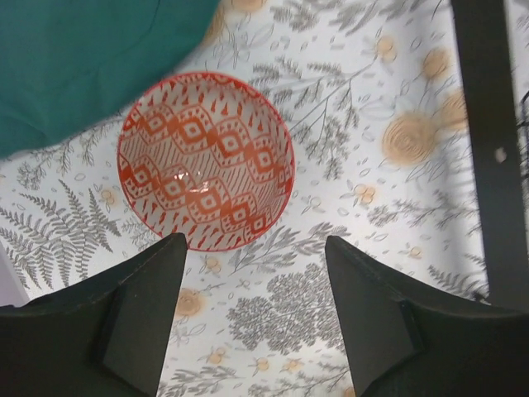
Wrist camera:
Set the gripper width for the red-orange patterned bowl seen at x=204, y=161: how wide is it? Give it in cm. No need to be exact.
12 centimeters wide.
